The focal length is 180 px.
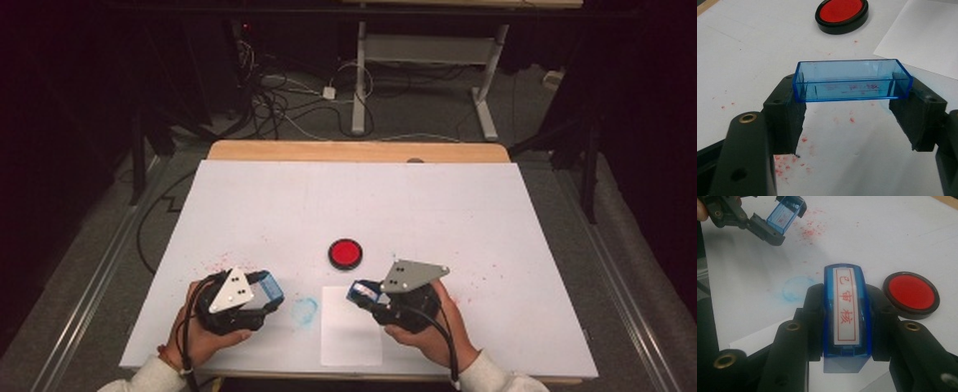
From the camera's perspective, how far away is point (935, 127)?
65mm

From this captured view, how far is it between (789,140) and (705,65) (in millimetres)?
243

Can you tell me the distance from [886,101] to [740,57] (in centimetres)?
20.0

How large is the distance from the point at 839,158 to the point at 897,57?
4.55 inches

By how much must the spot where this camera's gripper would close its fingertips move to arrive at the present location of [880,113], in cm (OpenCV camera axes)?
(3.5, 1.8, 4.5)

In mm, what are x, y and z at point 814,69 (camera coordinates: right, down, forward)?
(-6, -15, 90)

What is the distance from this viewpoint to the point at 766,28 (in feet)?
0.88

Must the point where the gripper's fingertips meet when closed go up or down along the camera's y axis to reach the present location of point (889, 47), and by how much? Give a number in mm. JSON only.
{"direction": "up", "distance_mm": 50}

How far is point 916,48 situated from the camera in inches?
7.01

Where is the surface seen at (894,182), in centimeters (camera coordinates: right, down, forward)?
(4.8, 6.1, 12.3)

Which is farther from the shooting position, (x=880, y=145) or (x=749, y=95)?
(x=749, y=95)

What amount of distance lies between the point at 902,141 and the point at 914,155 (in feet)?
0.04

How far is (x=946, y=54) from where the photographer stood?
0.542 ft

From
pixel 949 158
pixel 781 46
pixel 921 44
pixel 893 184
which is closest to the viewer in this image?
pixel 949 158

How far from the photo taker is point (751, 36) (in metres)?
0.27

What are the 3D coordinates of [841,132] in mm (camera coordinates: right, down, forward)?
(12, 30, 153)

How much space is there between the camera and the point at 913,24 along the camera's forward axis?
0.642 ft

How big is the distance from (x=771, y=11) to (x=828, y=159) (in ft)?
0.84

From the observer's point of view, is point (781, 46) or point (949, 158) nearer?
point (949, 158)

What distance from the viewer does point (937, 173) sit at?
119 millimetres

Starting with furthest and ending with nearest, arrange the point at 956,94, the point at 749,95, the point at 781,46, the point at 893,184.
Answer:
1. the point at 781,46
2. the point at 749,95
3. the point at 956,94
4. the point at 893,184

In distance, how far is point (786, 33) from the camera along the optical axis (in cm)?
24.9

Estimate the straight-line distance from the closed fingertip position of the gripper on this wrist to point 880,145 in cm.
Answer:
6.1

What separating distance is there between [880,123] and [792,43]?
0.507ft

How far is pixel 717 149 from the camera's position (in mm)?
71

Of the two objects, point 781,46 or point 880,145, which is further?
point 781,46

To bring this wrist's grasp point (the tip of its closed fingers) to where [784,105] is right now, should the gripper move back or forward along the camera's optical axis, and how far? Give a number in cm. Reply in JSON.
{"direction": "back", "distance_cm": 3.3}
